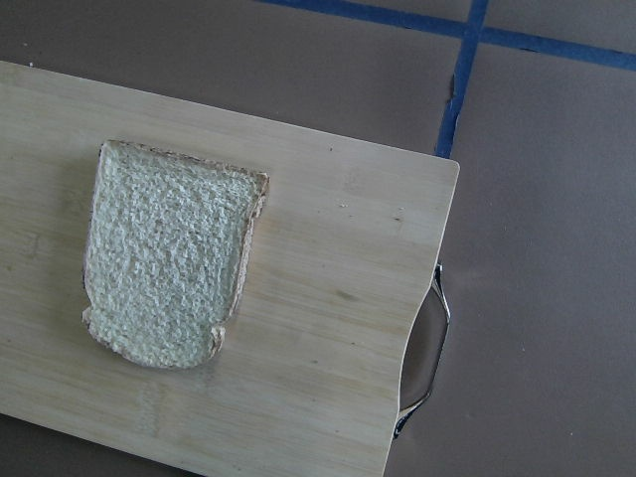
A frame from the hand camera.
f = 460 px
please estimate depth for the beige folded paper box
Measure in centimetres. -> No beige folded paper box visible.
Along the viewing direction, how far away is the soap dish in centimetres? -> No soap dish visible.
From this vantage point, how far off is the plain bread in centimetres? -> 30.0
